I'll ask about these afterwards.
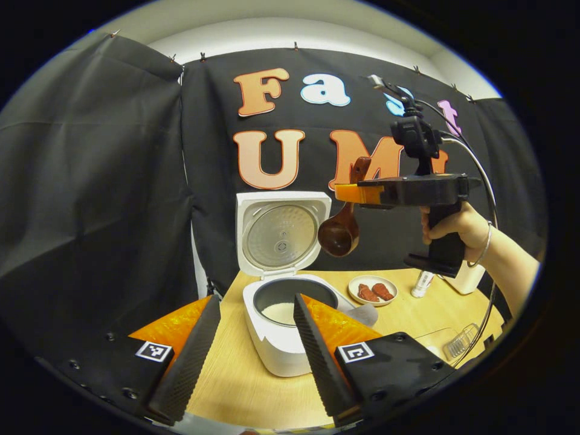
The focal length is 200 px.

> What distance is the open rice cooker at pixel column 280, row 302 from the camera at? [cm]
approx. 52.9 cm
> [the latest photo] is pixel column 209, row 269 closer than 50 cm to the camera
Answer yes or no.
no
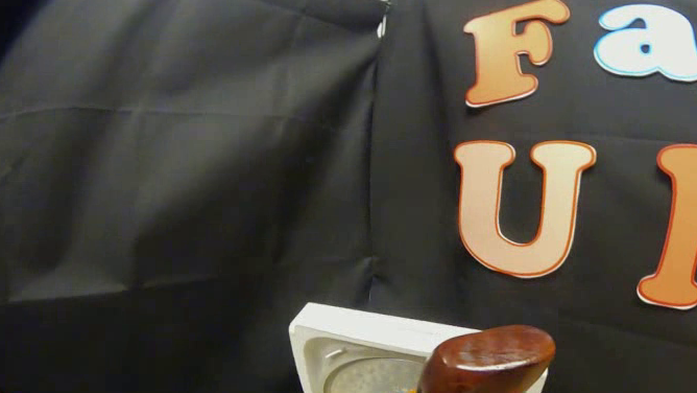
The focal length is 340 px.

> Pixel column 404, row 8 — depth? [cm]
approx. 93.6 cm
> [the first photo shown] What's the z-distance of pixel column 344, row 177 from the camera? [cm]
approx. 79.8 cm
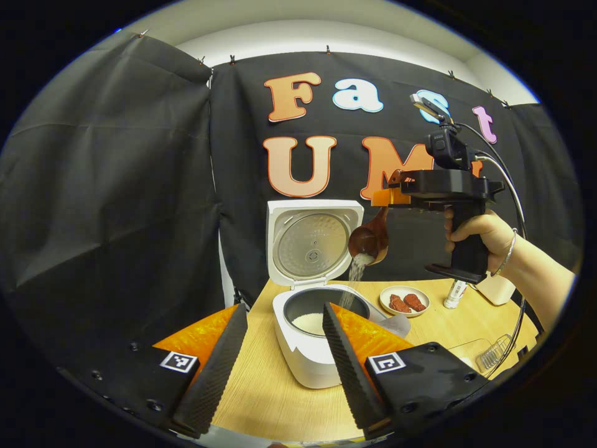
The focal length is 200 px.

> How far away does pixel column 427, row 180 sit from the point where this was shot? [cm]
approx. 17.9 cm
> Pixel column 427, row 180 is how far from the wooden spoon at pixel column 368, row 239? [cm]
approx. 18.1 cm
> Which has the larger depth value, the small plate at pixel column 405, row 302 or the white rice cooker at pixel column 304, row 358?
the small plate
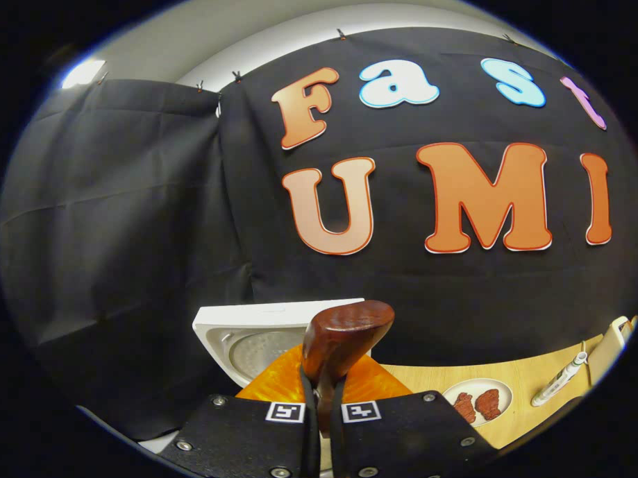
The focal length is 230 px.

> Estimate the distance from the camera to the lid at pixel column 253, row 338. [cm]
approx. 25.5 cm
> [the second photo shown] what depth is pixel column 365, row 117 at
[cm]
approx. 93.6 cm
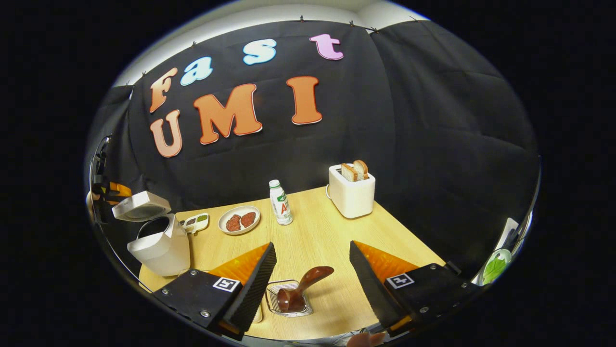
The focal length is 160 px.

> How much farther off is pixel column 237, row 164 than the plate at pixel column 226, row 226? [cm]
approx. 21.2 cm
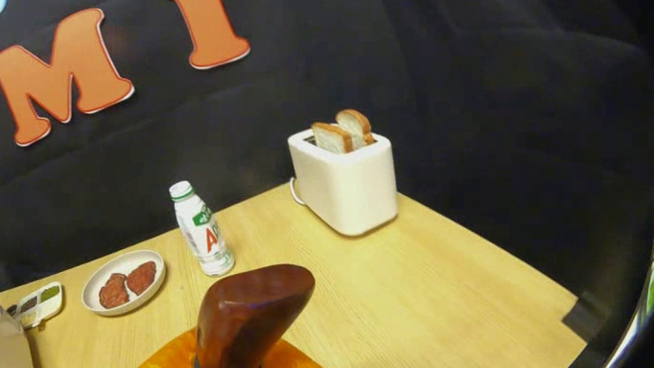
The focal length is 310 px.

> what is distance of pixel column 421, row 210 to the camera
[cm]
approx. 54.1 cm
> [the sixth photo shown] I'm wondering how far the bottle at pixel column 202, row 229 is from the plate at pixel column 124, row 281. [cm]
approx. 25.9 cm
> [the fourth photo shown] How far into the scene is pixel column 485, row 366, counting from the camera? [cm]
approx. 39.8 cm
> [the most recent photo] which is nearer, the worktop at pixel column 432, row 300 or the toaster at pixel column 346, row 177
the worktop
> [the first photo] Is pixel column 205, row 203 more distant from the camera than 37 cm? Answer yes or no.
yes
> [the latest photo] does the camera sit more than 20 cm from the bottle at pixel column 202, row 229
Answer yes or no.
yes
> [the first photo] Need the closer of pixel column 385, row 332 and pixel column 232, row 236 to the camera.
pixel column 385, row 332
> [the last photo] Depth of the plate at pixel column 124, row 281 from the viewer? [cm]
approx. 49.0 cm
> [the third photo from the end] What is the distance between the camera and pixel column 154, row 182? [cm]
approx. 56.9 cm
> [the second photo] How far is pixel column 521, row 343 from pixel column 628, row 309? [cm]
approx. 56.0 cm
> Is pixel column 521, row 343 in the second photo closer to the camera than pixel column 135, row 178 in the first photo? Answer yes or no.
yes
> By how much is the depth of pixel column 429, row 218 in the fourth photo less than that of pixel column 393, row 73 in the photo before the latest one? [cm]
10.9 cm
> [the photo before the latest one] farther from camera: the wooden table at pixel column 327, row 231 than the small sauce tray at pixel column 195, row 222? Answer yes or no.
no
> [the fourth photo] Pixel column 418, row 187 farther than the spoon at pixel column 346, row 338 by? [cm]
approx. 44.6 cm
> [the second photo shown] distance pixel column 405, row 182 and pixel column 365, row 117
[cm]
approx. 24.9 cm
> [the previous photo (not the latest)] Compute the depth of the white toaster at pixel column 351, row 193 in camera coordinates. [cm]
approx. 46.8 cm
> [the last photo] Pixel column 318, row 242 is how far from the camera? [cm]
approx. 52.3 cm
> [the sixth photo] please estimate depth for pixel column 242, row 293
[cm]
approx. 8.0 cm
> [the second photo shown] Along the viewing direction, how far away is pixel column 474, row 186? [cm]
approx. 70.0 cm
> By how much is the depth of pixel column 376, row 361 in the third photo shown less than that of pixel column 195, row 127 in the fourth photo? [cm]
64.0 cm
